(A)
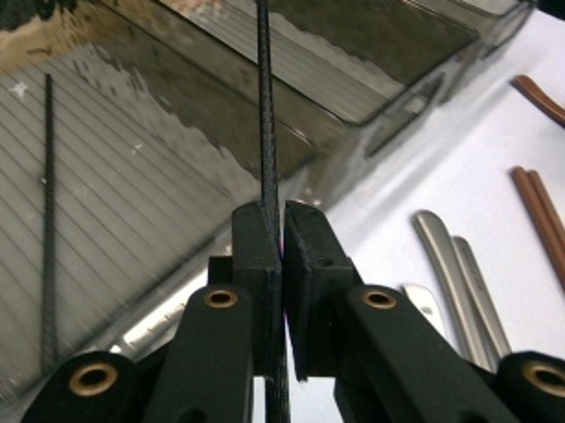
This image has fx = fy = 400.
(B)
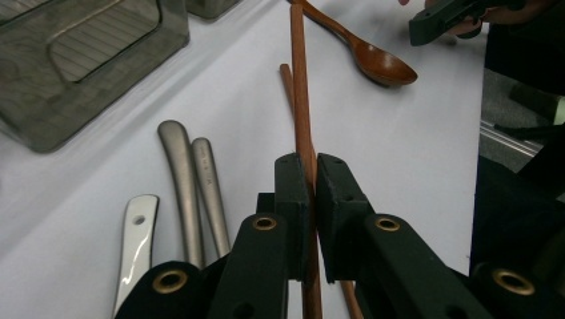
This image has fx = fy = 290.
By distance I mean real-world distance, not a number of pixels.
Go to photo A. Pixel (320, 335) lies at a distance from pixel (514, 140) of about 13 inches.
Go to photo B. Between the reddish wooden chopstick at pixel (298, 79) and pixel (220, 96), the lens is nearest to the reddish wooden chopstick at pixel (298, 79).
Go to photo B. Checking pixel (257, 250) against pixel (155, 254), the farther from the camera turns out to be pixel (155, 254).
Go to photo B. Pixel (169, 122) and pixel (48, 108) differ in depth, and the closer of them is pixel (48, 108).
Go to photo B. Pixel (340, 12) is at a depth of 12 inches.
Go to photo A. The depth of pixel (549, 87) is 16 inches.
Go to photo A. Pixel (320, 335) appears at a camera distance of 3 inches.
